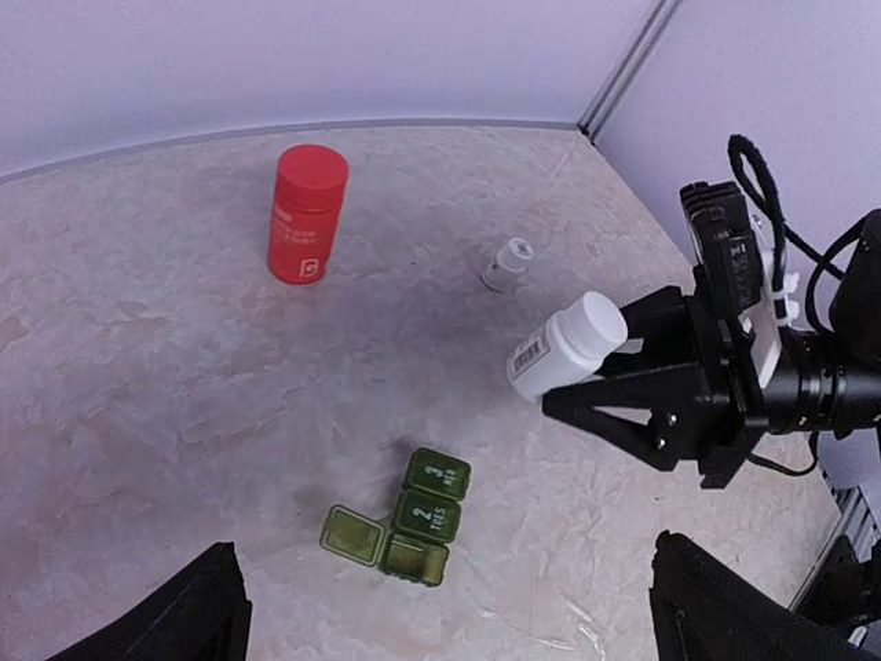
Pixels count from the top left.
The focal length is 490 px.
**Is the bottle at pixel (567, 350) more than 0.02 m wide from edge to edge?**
yes

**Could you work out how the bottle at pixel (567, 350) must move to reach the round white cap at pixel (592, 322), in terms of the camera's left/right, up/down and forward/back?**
right by 0.010 m; up by 0.012 m; back by 0.006 m

